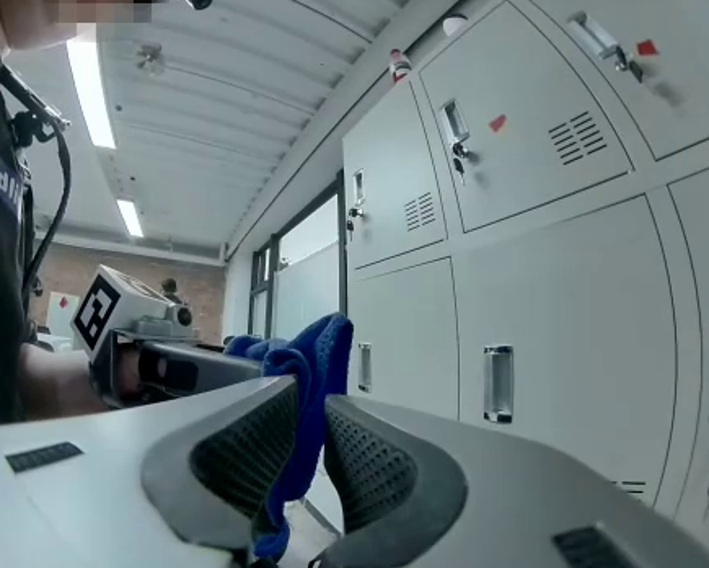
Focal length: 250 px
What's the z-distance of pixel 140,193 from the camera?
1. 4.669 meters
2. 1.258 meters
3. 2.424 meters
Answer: 3
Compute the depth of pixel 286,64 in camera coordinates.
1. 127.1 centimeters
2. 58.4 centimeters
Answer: 1
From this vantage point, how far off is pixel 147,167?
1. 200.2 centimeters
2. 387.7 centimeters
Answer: 1
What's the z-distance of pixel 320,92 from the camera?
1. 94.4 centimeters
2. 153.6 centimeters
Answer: 2
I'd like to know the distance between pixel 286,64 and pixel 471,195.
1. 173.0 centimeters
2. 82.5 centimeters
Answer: 1
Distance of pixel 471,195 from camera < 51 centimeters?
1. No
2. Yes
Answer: 2
